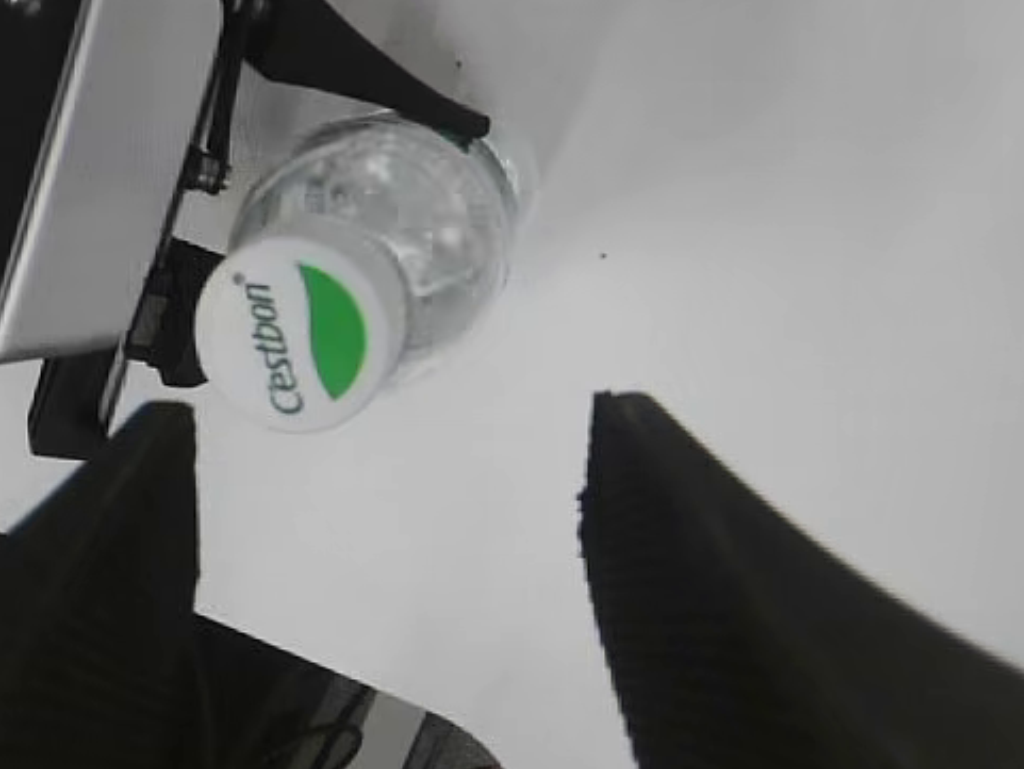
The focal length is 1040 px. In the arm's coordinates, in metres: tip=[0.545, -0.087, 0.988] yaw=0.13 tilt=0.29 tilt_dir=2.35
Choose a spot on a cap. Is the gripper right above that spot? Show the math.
Cap: pixel (301, 333)
Going straight down, the gripper lands at: (477, 269)
Gap right in the picture ≈ -0.019 m
Gap up in the picture ≈ 0.007 m, after correcting for the viewing angle (in raw pixels, the point is below the landing spot)
Picture right, in the arm's axes = (cos(yaw), sin(yaw)) = (cos(0.13), sin(0.13)) = (0.992, 0.130)
Picture up, in the arm's axes = (-sin(yaw), cos(yaw)) = (-0.130, 0.992)
Move = gap right × picture right + gap up × picture up = -0.019 × (0.992, 0.130) + 0.007 × (-0.130, 0.992) = (-0.020, 0.004) m
Goal = tip + move = (0.545, -0.087) + (-0.020, 0.004) = (0.525, -0.083) m
Distance to move = √((-0.020)² + 0.004²) = 0.02040 m
Lined up (within 0.02 m)? 0.02040 ≥ 0.02, so no
